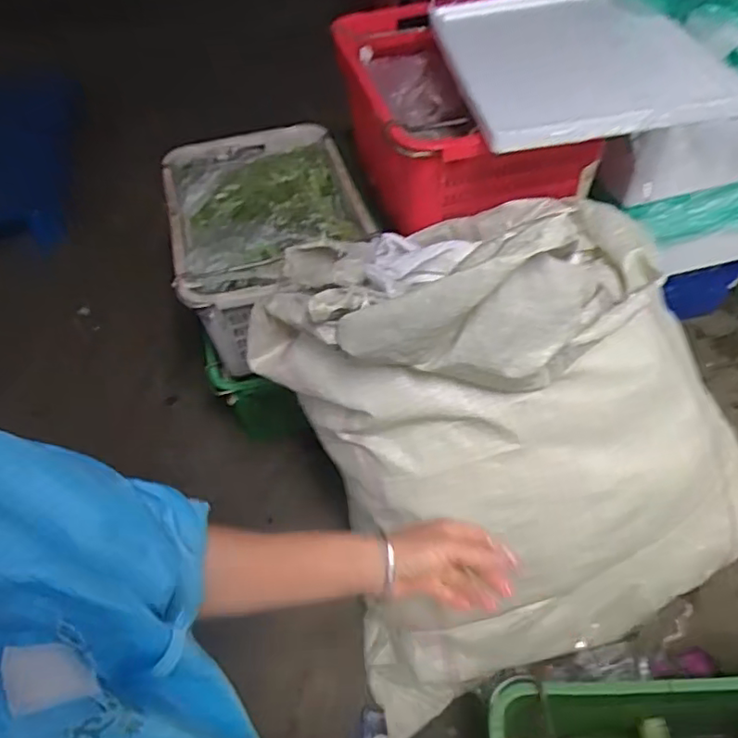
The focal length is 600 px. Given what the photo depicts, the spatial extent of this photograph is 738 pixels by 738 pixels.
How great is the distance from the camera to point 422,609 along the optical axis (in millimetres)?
1154

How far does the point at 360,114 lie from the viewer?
4.186ft

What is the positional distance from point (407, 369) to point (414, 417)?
0.079 meters

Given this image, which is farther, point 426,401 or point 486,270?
point 426,401

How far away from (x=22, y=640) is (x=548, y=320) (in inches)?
26.42

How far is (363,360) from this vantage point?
84.5 centimetres

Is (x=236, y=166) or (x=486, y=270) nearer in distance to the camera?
(x=486, y=270)

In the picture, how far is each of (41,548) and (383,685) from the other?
1150 mm

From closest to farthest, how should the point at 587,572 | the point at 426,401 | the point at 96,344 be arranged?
the point at 426,401 → the point at 587,572 → the point at 96,344

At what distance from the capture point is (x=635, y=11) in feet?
3.579

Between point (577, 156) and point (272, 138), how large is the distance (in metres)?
0.737

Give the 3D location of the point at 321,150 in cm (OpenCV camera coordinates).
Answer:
(-11.1, -50.7, 139.4)

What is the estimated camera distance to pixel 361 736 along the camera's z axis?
3.842 ft

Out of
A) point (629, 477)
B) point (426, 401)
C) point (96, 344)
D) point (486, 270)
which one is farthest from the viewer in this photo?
point (96, 344)

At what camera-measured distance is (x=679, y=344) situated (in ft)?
3.516

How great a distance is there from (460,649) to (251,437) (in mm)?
804

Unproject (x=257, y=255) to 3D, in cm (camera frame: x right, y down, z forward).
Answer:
(-22.8, -23.1, 122.2)

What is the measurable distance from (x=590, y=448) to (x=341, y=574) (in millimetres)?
610

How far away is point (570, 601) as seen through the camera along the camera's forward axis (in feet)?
3.653

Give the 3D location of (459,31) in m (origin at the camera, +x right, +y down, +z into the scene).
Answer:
(0.179, -0.671, 1.191)

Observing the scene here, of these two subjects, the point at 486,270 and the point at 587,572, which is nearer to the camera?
the point at 486,270

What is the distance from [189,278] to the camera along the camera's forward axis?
1.159m

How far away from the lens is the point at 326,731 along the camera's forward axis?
46.35 inches
